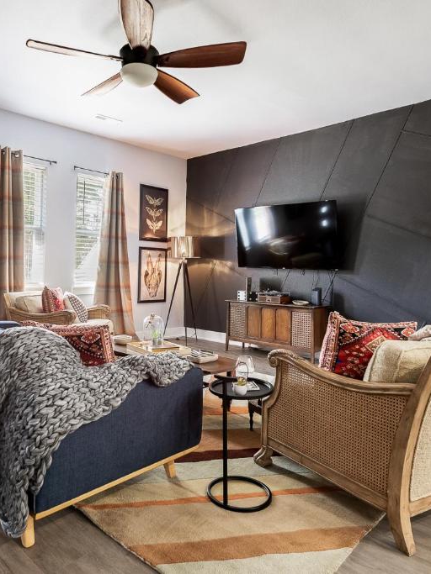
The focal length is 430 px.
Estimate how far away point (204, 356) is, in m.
2.971
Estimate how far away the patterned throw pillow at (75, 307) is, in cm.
462.5
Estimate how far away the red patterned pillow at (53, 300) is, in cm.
451.2
